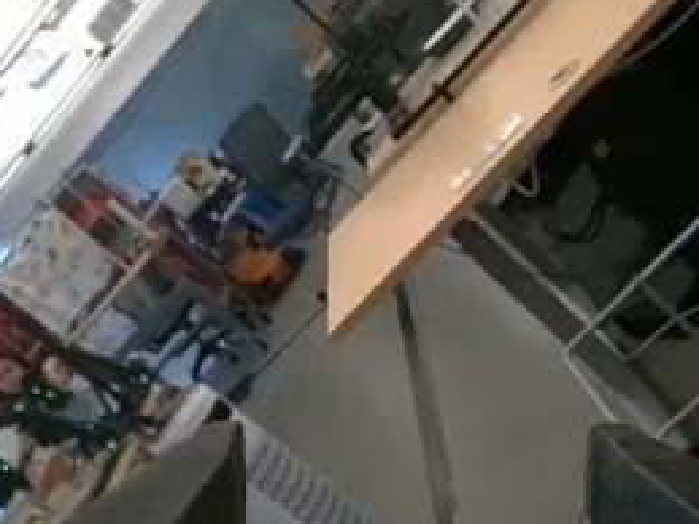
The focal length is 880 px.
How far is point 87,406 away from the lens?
3.546m

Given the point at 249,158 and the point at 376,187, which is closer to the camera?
the point at 376,187

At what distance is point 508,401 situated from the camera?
2699 mm

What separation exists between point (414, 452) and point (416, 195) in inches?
51.63

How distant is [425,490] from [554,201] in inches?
41.84

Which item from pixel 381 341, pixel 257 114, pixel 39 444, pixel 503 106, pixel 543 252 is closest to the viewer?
pixel 503 106

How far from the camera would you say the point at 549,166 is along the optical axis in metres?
2.126

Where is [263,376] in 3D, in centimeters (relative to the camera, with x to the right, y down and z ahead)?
(-51.3, 68.3, 517.2)

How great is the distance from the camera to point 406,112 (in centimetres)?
251.5

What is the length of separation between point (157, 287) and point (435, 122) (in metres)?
2.765

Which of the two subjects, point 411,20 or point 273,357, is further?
point 273,357

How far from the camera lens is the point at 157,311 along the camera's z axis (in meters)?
4.717

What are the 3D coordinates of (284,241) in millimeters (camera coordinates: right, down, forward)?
(-360, -108, 4871)

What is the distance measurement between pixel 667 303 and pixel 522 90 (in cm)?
75.1

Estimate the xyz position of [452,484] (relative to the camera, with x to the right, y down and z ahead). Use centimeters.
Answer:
(30.9, 67.2, 261.2)

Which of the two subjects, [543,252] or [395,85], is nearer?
[543,252]

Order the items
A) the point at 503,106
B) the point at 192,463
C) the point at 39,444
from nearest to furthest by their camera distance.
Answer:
1. the point at 192,463
2. the point at 503,106
3. the point at 39,444

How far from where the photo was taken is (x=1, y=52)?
4.373m

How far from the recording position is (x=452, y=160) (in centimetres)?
190.4

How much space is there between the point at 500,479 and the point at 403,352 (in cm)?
130.5

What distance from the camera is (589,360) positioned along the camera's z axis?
6.834 ft

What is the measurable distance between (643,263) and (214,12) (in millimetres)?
2975

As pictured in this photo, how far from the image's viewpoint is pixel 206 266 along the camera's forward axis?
476.6cm
